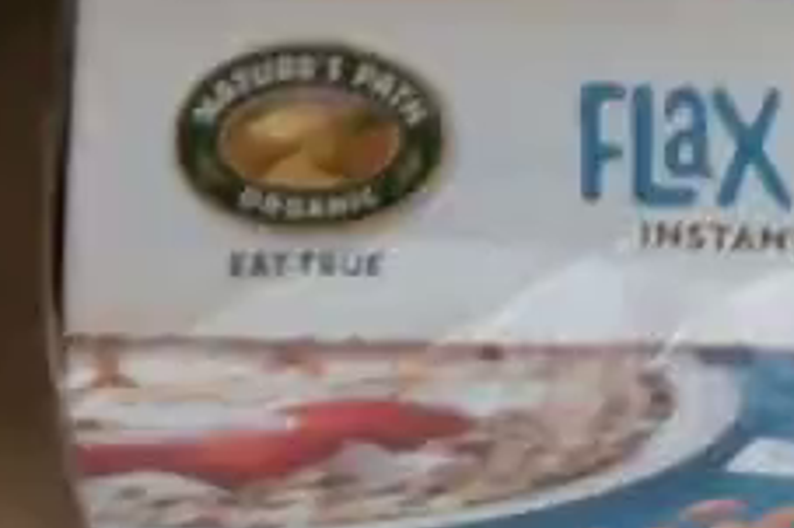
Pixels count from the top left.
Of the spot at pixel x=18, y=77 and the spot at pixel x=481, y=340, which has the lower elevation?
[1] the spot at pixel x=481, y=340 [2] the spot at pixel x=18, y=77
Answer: 2
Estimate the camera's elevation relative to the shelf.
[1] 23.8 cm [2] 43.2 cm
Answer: 2
